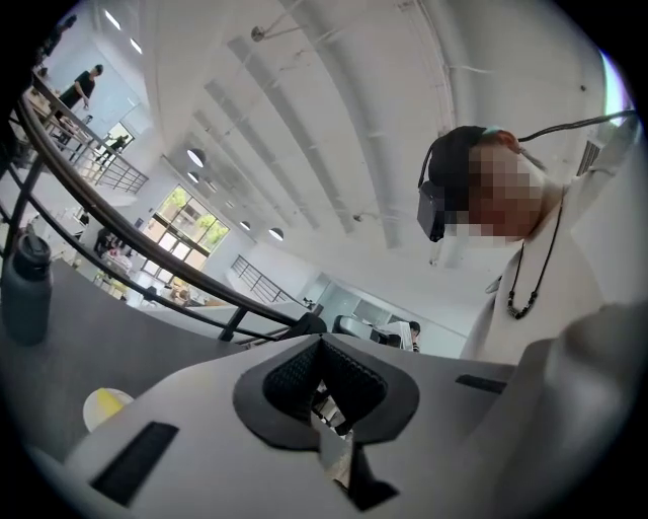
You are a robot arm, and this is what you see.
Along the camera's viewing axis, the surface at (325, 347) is 10 centimetres out.
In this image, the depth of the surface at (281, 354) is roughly 8 centimetres.
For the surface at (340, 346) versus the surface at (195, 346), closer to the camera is the surface at (340, 346).
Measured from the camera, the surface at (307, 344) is 9 centimetres away.
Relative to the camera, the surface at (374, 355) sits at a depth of 8 centimetres.
